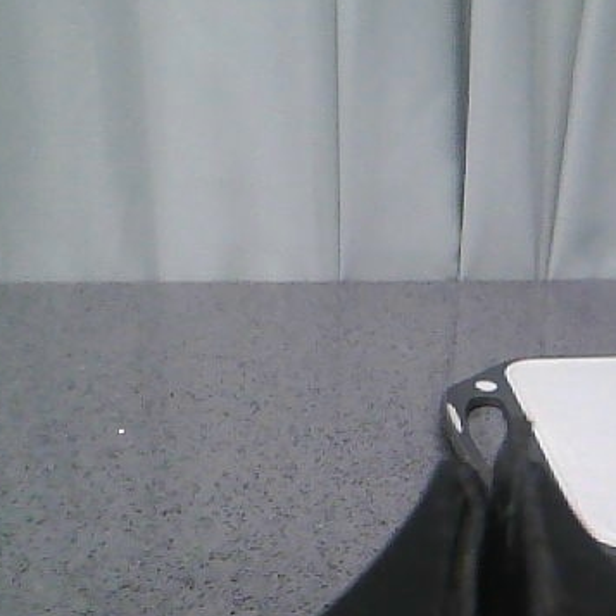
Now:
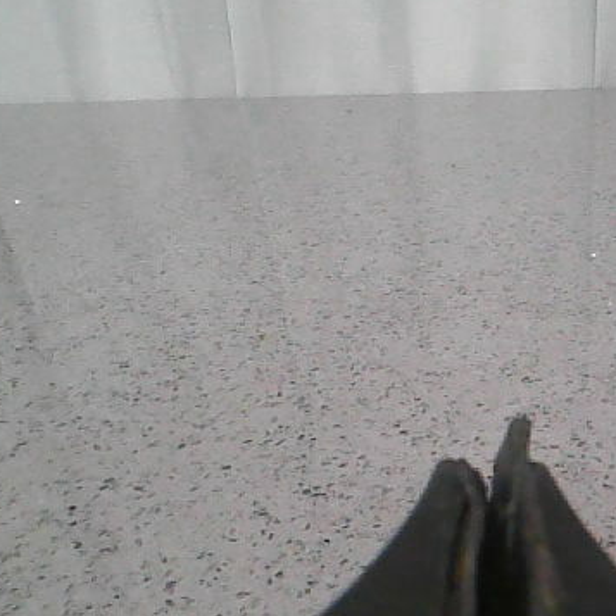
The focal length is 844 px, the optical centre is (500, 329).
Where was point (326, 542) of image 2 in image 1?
out of view
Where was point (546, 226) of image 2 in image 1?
[278, 484]
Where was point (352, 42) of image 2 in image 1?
[93, 230]
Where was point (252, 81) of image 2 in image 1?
out of view
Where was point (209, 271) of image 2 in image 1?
out of view
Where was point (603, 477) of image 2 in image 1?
out of view
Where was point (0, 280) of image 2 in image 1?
out of view
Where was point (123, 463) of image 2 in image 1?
out of view
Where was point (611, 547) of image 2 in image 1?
out of view
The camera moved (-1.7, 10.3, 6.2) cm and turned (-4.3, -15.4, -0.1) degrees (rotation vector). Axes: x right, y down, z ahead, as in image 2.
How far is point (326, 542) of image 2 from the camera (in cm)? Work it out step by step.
Match in image 1: out of view, so can't triangulate
Depth ~ 22.4 cm
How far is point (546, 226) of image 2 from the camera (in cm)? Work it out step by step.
Match in image 1: (278, 484)
Lens distortion: small
With the camera's turn undone = (278, 484) rotated by (4.3, 15.4, 0.1) degrees = (511, 415)
Disparity in y = 415 - 226 = 189 px
Pixels from centre = 415 - 329 = 86 px
Depth = (focal length * move down - pixels from centre * move ahead) / disparity = (844 * 10.3 - 86 * 6.2) / 189 = (8693.2 - 533.2) / 189 = 8160 / 189 = 43.2 cm
